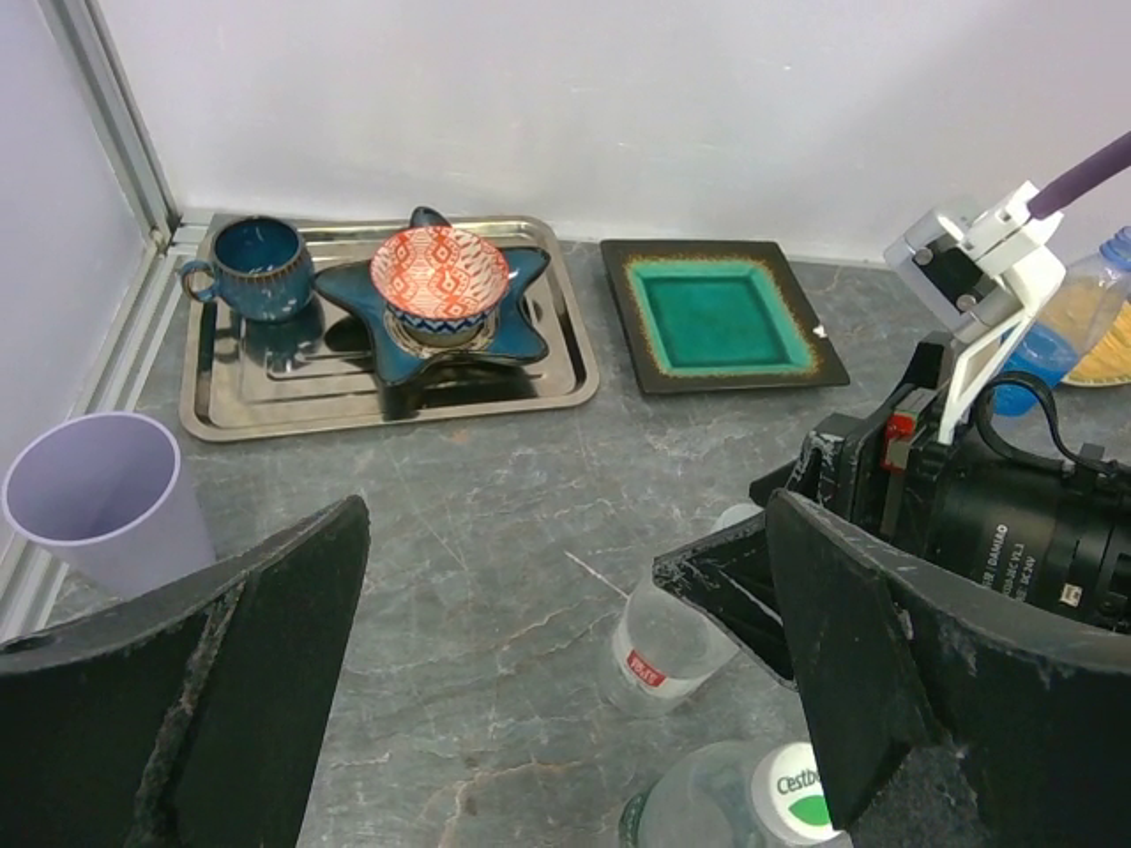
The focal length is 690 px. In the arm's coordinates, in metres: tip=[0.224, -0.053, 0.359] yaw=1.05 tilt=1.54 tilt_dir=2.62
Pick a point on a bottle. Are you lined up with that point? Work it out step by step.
Bottle: pixel (665, 649)
Where the gripper would land if lowered vertically: (490, 800)
Offset right in the image: about 0.083 m
Offset up in the image: about 0.054 m
Image right, in the arm's axes = (cos(yaw), sin(yaw)) = (cos(1.05), sin(1.05)) = (0.498, 0.867)
Image up, in the arm's axes = (-sin(yaw), cos(yaw)) = (-0.867, 0.498)
Move = offset right * image right + offset up * image up = 0.083 * (0.498, 0.867) + 0.054 * (-0.867, 0.498) = (-0.005, 0.099) m
New position = tip + move = (0.224, -0.053) + (-0.005, 0.099) = (0.219, 0.046) m
Distance to move = sqrt((-0.005)^2 + 0.099^2) = 0.099 m
Lined up (within 0.02 m)? 0.099 >= 0.02, so no
